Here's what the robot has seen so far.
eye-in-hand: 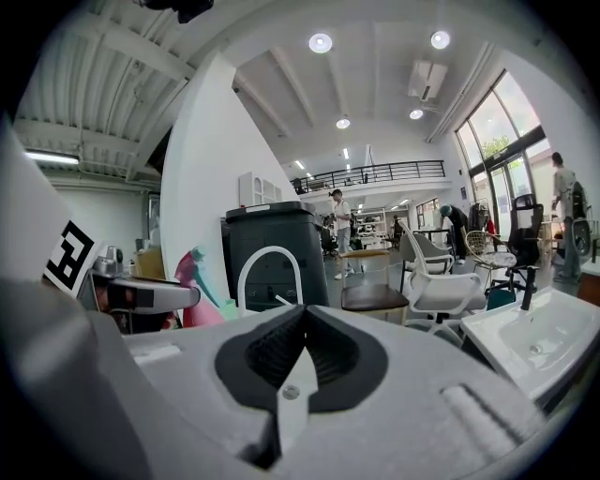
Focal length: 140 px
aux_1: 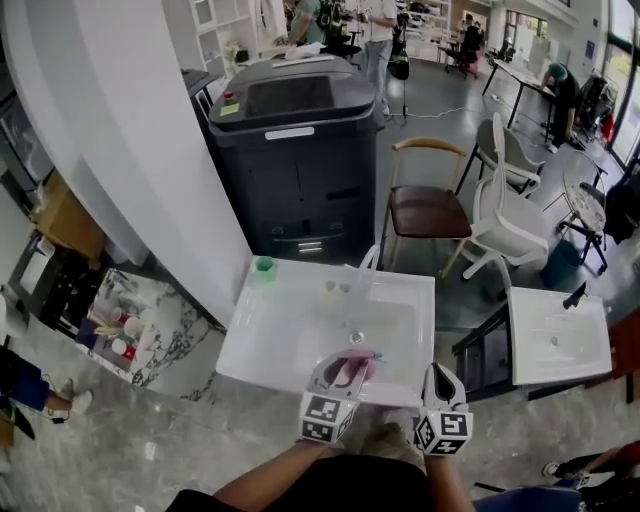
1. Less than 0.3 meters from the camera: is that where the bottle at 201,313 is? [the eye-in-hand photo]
yes
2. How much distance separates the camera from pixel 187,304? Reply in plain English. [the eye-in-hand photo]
Judging by eye, pixel 187,304 is 0.13 meters from the camera.
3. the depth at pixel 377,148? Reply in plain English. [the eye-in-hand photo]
The z-distance from the camera to pixel 377,148 is 4.89 meters.
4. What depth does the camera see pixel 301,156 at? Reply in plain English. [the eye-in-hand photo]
Relative to the camera, pixel 301,156 sits at a depth of 5.79 meters.
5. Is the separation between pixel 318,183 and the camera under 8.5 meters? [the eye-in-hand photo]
yes
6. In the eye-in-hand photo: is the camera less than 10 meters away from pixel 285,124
yes
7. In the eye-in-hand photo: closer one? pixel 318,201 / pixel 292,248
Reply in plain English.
The nearer to the camera, of pixel 318,201 and pixel 292,248, is pixel 292,248.
